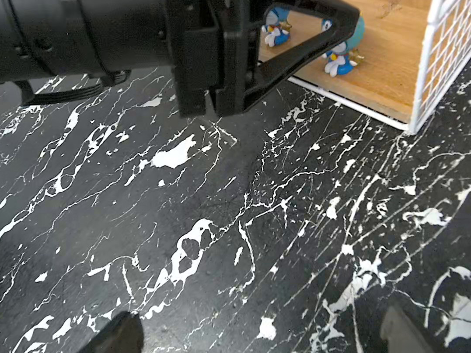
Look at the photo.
Q: lateral offset of the teal-hooded blue-and-white toy at (344, 57) from the gripper fingers? Reply in plain English.
A: Compared with the fingertips, the teal-hooded blue-and-white toy at (344, 57) sits off to the side by 5.9cm to the right.
Q: Please tell me how far I should go up or down in the gripper's own frame to center on the teal-hooded blue-and-white toy at (344, 57). Reply in plain English.
A: The TCP, moving up or down in the tool frame to center on the teal-hooded blue-and-white toy at (344, 57), needs to go 5.2cm up.
Q: From the tips of the fingers, how far forward along the approach axis is the teal-hooded blue-and-white toy at (344, 57)? Reply in plain English.
A: The remaining forward travel before the fingers are even with the teal-hooded blue-and-white toy at (344, 57) is 16.8cm.
